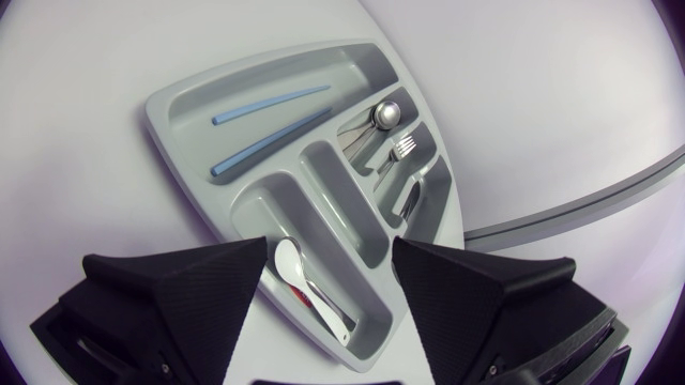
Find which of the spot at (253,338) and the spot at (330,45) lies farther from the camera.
the spot at (330,45)
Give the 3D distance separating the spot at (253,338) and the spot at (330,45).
30.2 centimeters
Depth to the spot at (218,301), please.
6.6 centimeters
